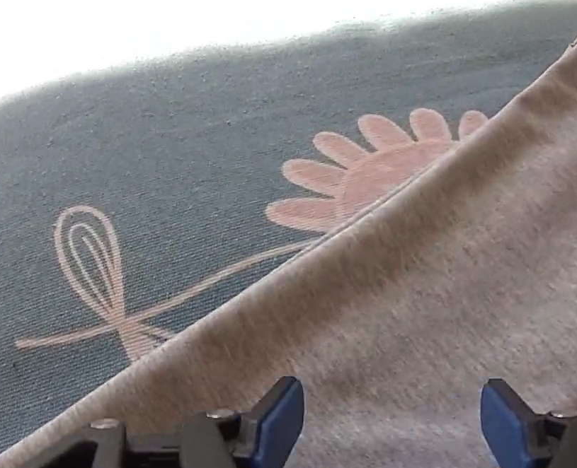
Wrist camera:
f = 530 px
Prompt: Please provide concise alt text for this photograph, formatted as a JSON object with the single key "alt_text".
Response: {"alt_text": "Brownish-pink fabric partly covering a grey-blue fabric with a pink flower design, with gripper fingers at the lower edge."}

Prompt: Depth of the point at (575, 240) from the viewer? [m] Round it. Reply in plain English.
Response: I'd estimate 0.21 m.

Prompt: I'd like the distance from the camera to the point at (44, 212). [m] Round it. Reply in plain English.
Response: It's 0.22 m away.

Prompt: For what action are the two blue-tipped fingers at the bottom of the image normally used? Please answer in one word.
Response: Grasping

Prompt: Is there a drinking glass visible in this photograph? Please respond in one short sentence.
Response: No, there is no drinking glass visible.

